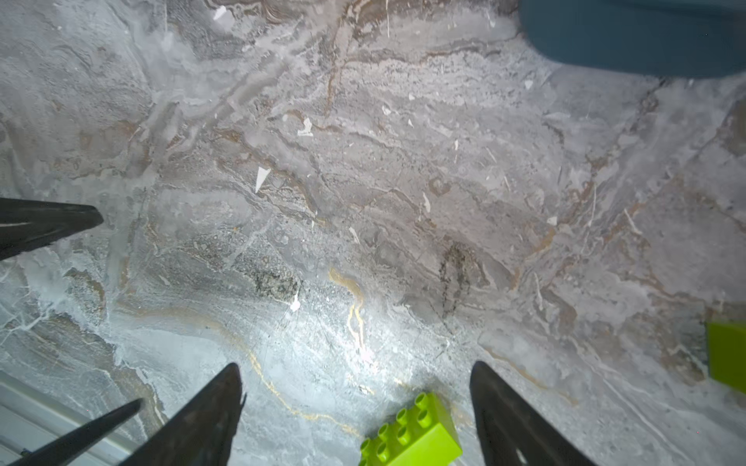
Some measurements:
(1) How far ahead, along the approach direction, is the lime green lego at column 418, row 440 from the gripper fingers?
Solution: 1.8 cm
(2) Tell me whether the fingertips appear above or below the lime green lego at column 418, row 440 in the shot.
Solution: Above
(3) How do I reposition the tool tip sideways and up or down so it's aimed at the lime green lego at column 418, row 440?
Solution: Right by 3.7 cm, then down by 7.8 cm
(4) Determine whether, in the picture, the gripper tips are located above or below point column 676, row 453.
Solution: Above
